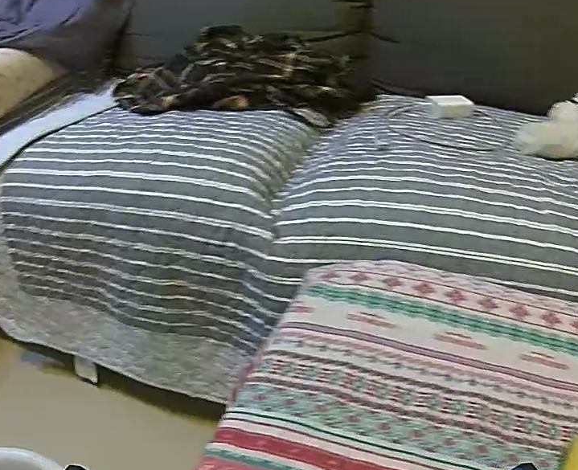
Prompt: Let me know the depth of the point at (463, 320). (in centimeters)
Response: 38.1 cm

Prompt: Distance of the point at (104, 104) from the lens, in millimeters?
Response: 818 mm

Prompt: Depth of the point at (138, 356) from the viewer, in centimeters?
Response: 65.7 cm

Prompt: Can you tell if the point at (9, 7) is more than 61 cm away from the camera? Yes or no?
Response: yes

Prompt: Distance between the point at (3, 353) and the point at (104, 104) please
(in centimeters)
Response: 50.9 cm

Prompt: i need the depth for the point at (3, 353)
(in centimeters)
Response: 83.5 cm

